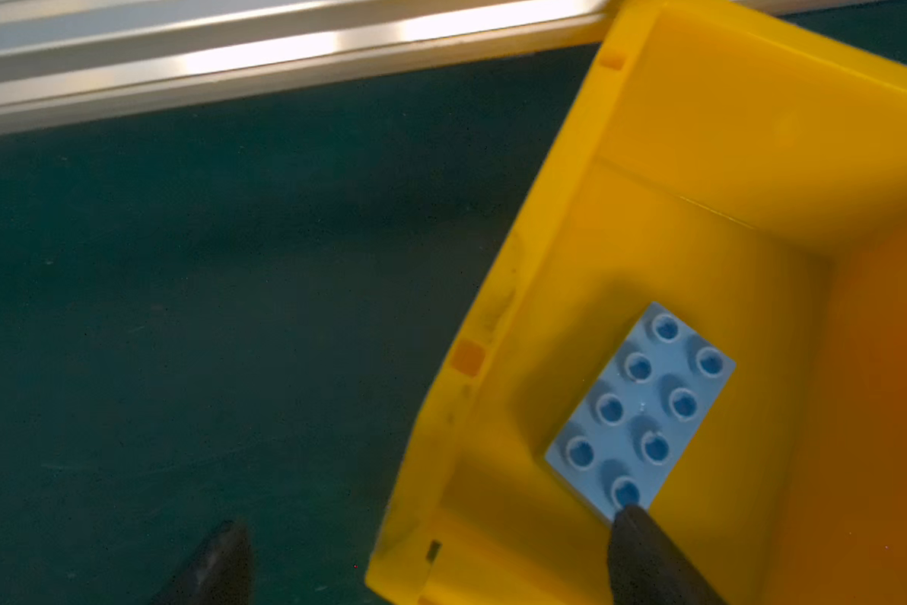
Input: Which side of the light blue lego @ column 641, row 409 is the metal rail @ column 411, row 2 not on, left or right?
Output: right
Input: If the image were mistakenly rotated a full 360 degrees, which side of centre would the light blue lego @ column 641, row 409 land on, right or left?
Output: right
